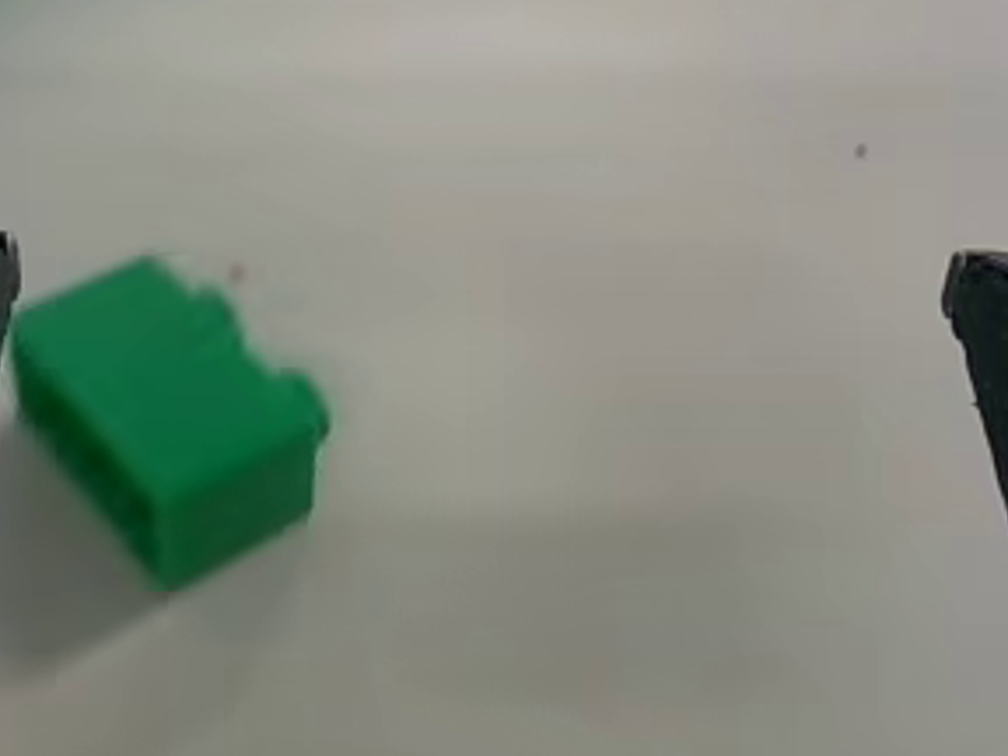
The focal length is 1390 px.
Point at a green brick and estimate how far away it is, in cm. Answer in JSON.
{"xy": [194, 442], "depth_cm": 13.5}
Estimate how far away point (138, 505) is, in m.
0.133
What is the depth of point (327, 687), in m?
0.130
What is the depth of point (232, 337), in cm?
14.6
